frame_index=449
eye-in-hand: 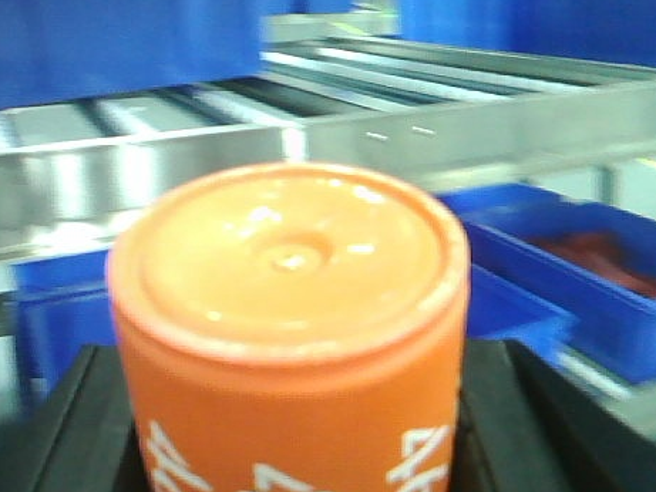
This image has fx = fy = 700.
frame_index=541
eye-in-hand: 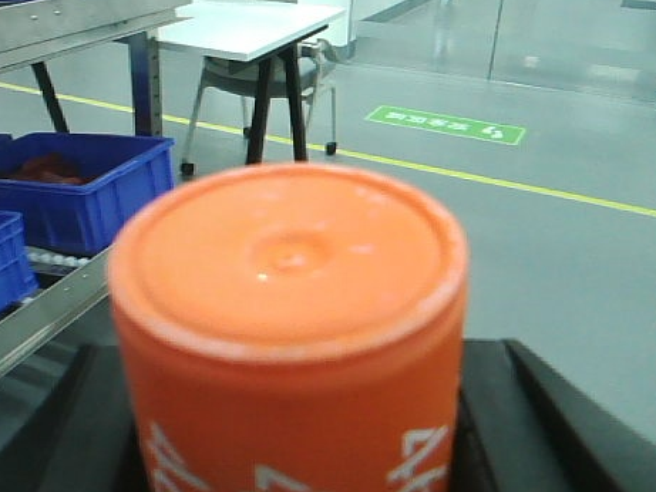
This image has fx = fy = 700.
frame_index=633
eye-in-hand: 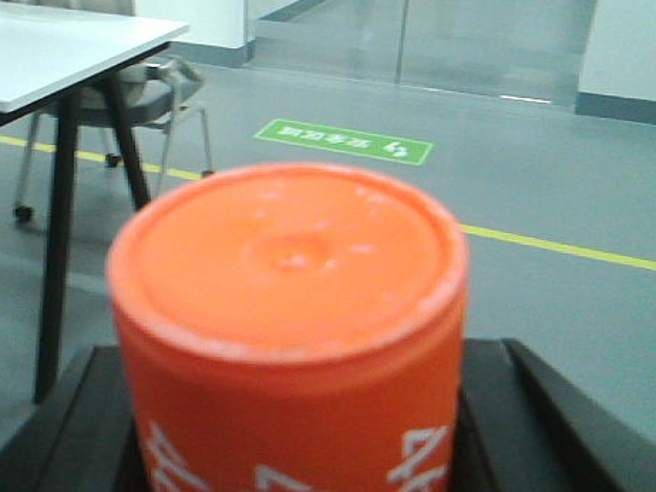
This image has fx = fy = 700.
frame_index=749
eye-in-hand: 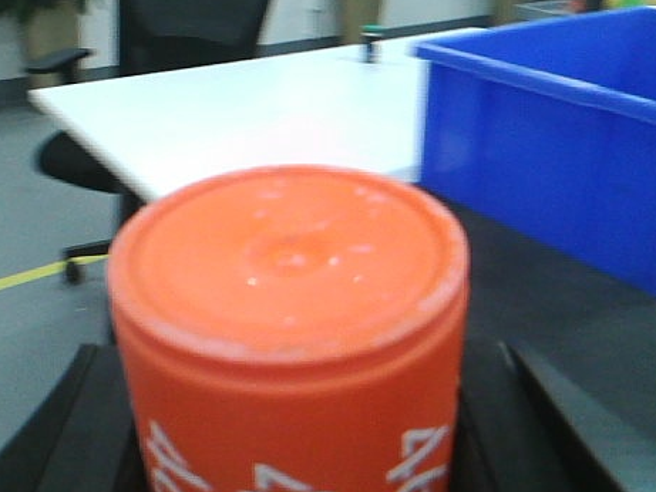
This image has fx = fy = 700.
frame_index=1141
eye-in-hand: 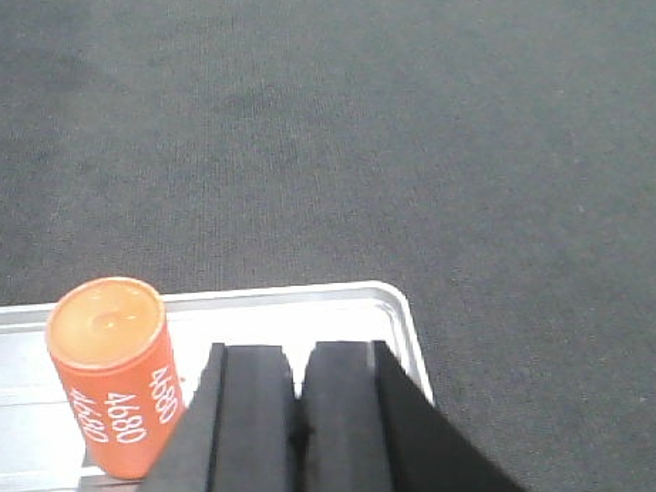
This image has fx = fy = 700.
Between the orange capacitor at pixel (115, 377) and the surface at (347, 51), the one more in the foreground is the orange capacitor at pixel (115, 377).
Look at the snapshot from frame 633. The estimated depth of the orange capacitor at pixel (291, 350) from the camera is 2.8 inches.
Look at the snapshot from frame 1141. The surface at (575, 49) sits 23.0 inches from the camera.
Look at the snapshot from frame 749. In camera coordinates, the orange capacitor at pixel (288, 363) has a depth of 2.8 inches.
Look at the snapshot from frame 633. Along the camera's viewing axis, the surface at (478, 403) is 3.7 inches out.
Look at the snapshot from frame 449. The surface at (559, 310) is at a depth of 57.7 inches.
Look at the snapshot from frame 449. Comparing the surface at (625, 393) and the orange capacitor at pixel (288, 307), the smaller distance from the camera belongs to the orange capacitor at pixel (288, 307).
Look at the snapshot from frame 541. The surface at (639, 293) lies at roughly 85.3 inches from the camera.
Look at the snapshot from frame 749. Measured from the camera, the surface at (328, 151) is 48.8 inches away.
